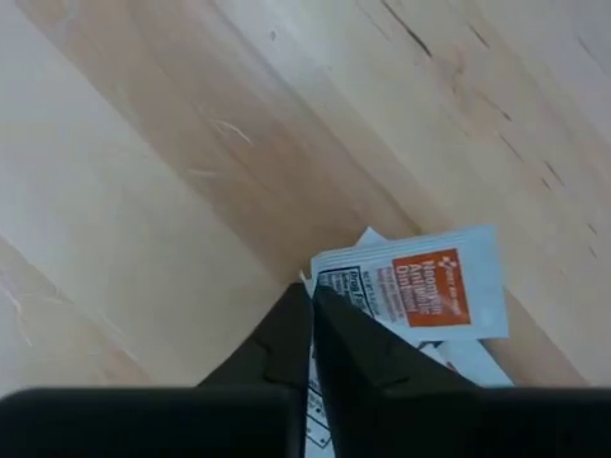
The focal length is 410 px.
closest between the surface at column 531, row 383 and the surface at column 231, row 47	the surface at column 231, row 47
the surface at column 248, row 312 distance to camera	10.2cm
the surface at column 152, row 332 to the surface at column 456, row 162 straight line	8.5cm
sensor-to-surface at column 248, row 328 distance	10.3cm
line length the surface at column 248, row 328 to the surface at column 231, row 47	6.6cm
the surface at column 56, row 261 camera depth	9.3cm
